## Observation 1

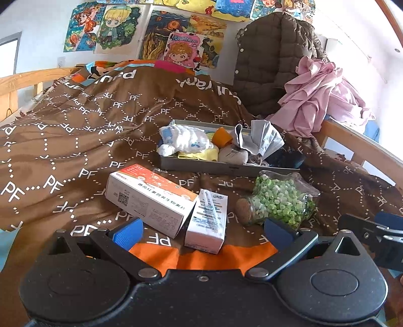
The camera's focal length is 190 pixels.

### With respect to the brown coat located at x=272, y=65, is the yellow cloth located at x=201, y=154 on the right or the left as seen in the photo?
Left

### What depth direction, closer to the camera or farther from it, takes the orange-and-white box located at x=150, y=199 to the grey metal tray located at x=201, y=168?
Farther

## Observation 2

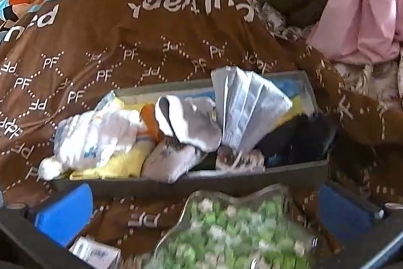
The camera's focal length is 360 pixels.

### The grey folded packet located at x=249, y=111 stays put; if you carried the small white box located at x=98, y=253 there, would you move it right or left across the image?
Right

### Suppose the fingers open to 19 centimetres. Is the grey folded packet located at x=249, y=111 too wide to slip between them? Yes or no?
No

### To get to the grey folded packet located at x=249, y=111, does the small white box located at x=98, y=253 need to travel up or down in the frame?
Up

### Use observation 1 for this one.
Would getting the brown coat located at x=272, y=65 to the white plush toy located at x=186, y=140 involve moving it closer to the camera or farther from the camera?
Closer

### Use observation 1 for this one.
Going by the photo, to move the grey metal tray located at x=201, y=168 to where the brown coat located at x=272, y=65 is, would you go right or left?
Right

